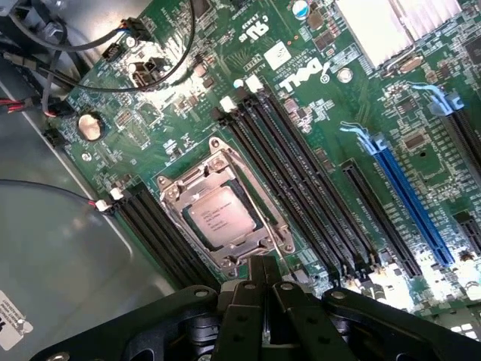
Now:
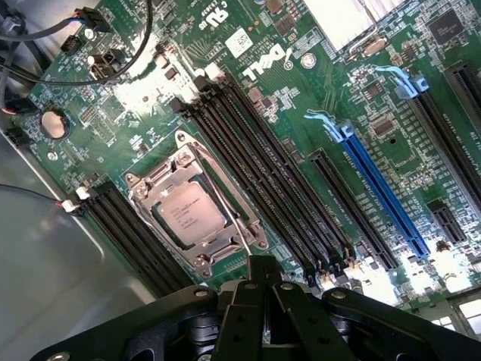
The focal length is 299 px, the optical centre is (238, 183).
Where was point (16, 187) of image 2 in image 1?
[53, 187]
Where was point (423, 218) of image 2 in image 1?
[448, 228]
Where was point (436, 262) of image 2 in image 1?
[459, 270]
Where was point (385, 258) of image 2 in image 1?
[410, 266]
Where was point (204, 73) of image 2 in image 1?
[243, 84]
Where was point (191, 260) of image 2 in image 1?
[218, 261]
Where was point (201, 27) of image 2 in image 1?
[241, 39]
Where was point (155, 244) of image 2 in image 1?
[183, 244]
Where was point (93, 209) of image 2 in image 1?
[124, 209]
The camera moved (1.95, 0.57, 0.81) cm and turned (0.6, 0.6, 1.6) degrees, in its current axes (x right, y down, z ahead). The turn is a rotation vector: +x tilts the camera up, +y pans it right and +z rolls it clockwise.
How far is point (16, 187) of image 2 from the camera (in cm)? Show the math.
In image 1: (53, 187)
Lens distortion: small
With the camera's turn undone = (53, 187) rotated by (-0.6, -0.6, -1.6) degrees = (49, 195)
Parallax in x = 49 - 16 = 33 px
Pixels from centre = 49 - 238 = -189 px
Depth = (focal length * move right - pixels from centre * move ahead) / parallax = (299 * 1.95 - (-189) * 0.81) / 33 = (583.05 - (-153.09)) / 33 = 736.14 / 33 = 22.3 cm
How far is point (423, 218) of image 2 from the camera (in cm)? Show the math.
In image 1: (448, 228)
Lens distortion: small
With the camera's turn undone = (448, 228) rotated by (-0.6, -0.6, -1.6) degrees = (445, 225)
Parallax in x = 445 - 423 = 22 px
Pixels from centre = 445 - 238 = 207 px
Depth = (focal length * move right - pixels from centre * move ahead) / parallax = (299 * 1.95 - 207 * 0.81) / 22 = (583.05 - 167.67) / 22 = 415.38 / 22 = 18.9 cm
